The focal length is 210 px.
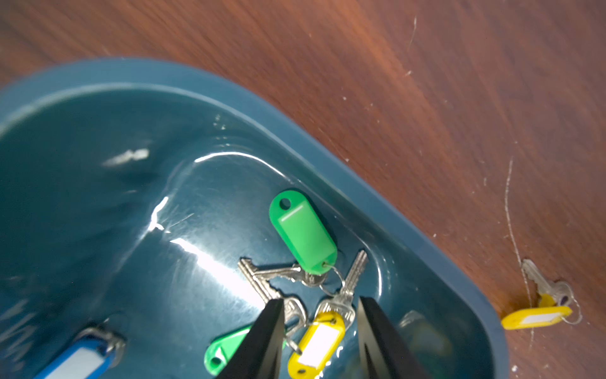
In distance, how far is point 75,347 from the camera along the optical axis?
10.9cm

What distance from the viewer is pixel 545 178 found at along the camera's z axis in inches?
5.61

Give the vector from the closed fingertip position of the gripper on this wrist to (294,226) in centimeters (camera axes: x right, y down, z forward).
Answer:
(-1.5, -3.2, 2.4)

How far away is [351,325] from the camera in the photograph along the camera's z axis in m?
0.134

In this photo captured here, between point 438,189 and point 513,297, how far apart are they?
0.331 ft

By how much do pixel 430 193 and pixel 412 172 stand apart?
17 mm

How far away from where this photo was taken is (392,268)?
12.8cm

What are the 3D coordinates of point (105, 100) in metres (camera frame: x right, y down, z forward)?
(-0.052, -0.021, 0.053)

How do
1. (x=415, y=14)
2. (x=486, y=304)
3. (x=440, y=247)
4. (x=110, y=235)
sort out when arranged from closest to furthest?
1. (x=486, y=304)
2. (x=110, y=235)
3. (x=415, y=14)
4. (x=440, y=247)

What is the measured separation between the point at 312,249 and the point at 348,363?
0.249ft

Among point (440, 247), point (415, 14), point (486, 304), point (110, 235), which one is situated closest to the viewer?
point (486, 304)

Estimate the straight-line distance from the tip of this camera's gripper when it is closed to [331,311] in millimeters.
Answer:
42

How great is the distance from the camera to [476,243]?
14.2 centimetres

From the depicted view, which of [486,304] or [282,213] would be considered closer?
[486,304]

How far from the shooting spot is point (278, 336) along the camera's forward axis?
85 millimetres

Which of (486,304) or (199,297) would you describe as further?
(199,297)

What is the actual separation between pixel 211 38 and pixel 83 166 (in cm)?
8.1

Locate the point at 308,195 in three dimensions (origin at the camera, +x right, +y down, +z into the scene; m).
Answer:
(-0.003, 0.002, 0.121)

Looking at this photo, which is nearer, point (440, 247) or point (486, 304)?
point (486, 304)

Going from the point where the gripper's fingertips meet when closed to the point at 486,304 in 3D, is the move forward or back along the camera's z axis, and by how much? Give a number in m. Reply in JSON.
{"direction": "back", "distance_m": 0.023}

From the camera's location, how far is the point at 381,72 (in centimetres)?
12.0

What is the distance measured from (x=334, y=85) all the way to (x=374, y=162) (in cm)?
4.7

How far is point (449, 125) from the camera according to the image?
0.129 metres

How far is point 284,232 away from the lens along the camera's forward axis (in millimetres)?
118

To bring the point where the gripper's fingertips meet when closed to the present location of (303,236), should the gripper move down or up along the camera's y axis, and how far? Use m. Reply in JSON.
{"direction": "up", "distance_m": 0.027}

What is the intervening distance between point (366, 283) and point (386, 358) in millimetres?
70

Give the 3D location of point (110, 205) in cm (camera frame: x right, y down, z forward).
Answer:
(-8.1, 0.5, 8.4)
